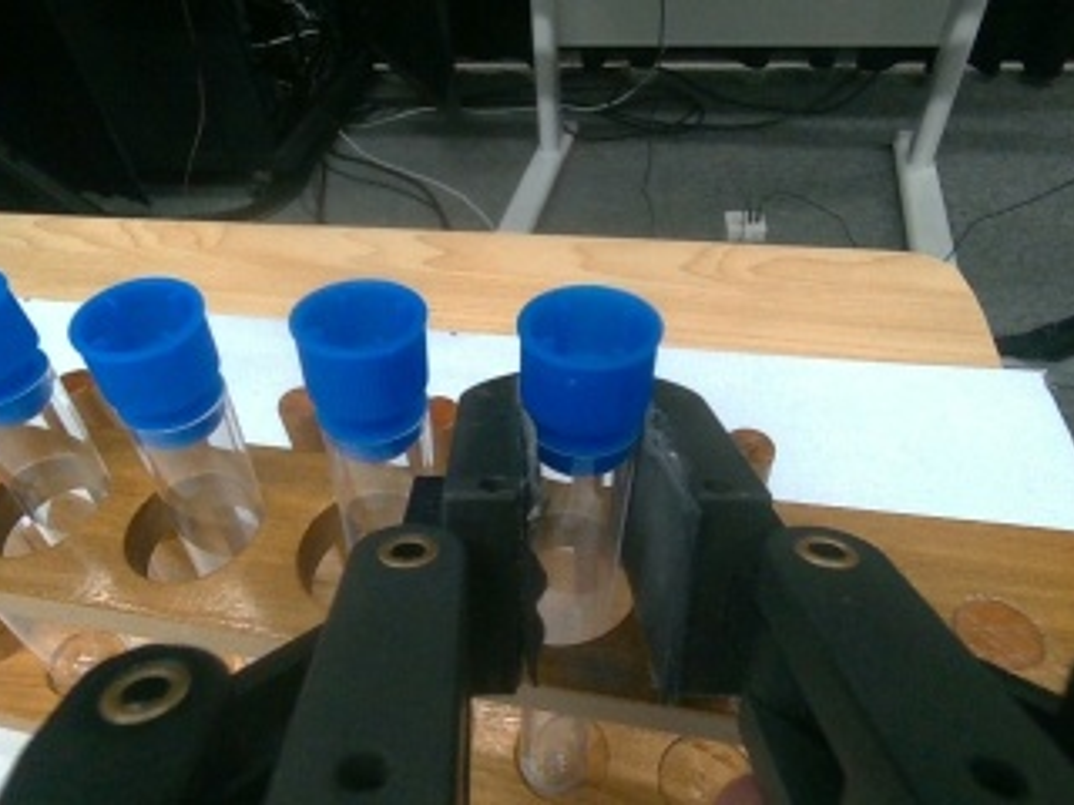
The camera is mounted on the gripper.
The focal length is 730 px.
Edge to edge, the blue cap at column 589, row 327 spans 14 mm.
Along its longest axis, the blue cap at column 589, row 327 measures 20 mm.
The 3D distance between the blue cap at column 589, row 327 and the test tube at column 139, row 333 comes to 58 mm.
